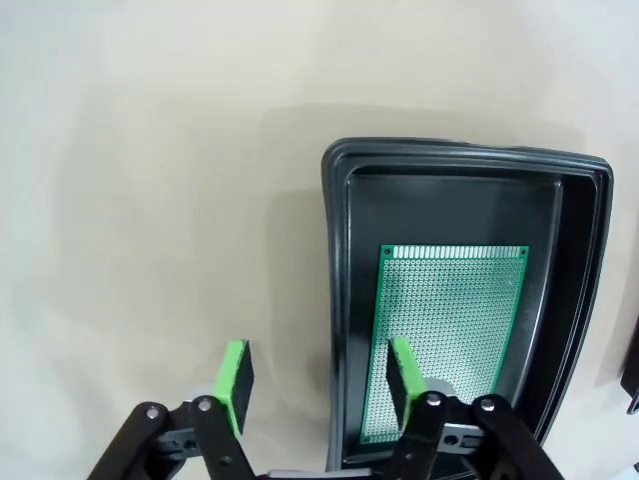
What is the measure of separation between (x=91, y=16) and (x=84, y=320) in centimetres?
14.8

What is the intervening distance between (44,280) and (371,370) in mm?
176

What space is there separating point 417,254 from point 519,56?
11.1cm

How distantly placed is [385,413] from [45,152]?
22.2 centimetres

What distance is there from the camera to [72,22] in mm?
114

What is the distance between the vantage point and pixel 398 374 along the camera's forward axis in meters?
0.122

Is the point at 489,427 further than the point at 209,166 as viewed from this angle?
No

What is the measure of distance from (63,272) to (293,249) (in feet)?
0.380

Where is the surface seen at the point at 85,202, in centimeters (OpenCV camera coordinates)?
(-10.6, -1.9, 13.9)

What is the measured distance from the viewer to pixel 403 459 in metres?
0.080

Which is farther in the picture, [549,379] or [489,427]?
[549,379]

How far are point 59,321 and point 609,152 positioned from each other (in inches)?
12.63

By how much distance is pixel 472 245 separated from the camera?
0.162m

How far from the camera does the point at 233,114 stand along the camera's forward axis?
5.37 inches

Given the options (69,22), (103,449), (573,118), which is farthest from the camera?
(103,449)

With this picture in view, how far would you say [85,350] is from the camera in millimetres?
158

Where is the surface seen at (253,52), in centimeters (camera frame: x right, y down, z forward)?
(-2.7, -7.8, 13.0)

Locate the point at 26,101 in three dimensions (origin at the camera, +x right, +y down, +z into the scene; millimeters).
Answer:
(-141, -69, 121)

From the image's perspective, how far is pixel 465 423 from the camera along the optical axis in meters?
0.094

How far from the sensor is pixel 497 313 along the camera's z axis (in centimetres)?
17.3

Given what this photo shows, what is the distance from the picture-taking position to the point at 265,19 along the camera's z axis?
127mm

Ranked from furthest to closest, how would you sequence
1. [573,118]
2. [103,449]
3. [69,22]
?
[103,449] > [573,118] > [69,22]

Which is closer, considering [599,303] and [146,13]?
[146,13]
